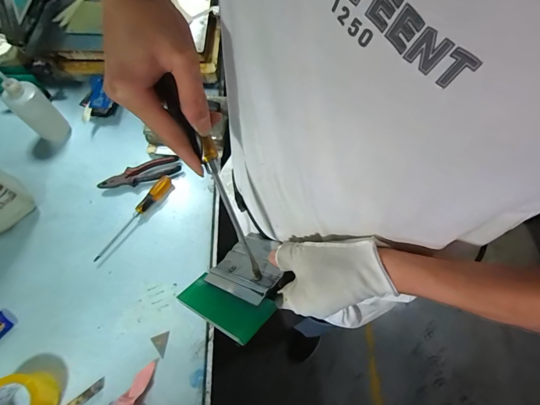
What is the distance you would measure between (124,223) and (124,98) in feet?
1.867

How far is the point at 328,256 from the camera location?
30.2 centimetres

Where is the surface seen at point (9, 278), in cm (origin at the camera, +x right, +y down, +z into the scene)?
(-56.3, 16.4, 69.6)

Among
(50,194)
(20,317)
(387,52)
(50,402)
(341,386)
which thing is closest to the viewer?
(387,52)

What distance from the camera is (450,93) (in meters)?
0.143

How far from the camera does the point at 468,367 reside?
129.2 centimetres

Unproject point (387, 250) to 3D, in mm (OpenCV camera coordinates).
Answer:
(108, 45, 285)

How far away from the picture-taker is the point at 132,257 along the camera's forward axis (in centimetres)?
71.8

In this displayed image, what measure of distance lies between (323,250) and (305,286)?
0.039 m

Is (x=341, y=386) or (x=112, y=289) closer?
(x=112, y=289)

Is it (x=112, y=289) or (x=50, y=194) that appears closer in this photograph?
(x=112, y=289)

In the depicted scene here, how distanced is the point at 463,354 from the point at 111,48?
1623 millimetres

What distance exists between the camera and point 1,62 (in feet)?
2.720

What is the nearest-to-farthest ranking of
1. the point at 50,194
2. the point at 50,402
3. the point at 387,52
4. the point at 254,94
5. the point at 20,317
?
1. the point at 387,52
2. the point at 254,94
3. the point at 50,402
4. the point at 20,317
5. the point at 50,194

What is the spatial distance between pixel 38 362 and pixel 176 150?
630 mm

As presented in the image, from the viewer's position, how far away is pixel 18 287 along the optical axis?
0.684 metres

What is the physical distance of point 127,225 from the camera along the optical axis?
742mm

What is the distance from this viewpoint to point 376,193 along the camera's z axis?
0.766 ft

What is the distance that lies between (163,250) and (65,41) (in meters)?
0.633

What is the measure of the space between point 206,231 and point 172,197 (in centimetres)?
12.1

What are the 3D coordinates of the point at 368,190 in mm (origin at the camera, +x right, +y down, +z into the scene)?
(75, -9, 235)

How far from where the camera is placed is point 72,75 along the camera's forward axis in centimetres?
87.9

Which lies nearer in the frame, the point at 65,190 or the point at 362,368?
the point at 65,190
